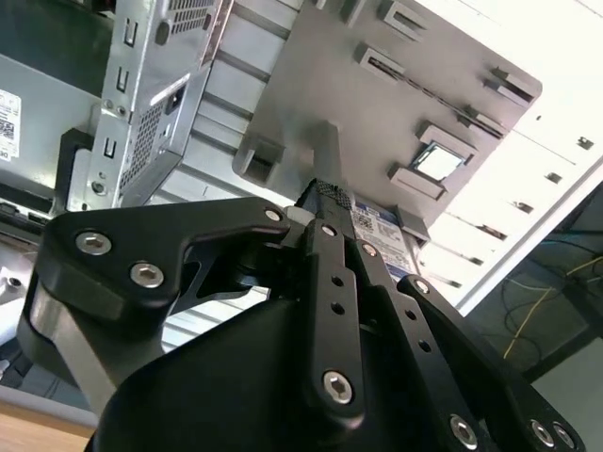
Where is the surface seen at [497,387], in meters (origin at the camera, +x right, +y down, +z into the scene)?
(0.050, 0.041, 0.093)

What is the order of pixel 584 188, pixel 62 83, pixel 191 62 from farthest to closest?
pixel 584 188 > pixel 191 62 > pixel 62 83

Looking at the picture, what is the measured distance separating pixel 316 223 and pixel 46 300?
3.05 inches

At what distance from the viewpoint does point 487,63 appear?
314mm

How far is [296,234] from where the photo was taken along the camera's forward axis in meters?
0.125

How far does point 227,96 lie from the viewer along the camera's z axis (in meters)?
0.346

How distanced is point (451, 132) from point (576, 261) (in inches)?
55.71

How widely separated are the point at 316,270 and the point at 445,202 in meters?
0.326

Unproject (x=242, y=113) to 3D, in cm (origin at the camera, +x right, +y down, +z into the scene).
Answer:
(-5.5, -10.4, 35.4)

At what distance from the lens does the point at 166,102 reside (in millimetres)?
288

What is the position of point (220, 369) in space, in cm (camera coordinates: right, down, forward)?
(-1.4, 2.7, 6.7)

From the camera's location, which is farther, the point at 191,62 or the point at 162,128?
the point at 162,128

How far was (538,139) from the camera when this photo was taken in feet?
1.168

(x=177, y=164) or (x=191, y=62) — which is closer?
(x=191, y=62)

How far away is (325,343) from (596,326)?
1596 mm

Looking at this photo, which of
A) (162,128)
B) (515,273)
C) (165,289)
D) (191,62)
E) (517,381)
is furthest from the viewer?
(515,273)

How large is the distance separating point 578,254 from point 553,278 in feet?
0.399

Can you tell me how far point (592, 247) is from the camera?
1368 mm

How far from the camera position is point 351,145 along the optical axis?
1.172ft

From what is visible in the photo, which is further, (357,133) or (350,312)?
(357,133)

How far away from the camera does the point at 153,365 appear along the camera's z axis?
6.3cm

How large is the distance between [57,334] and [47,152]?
176mm

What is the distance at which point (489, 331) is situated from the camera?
5.449ft
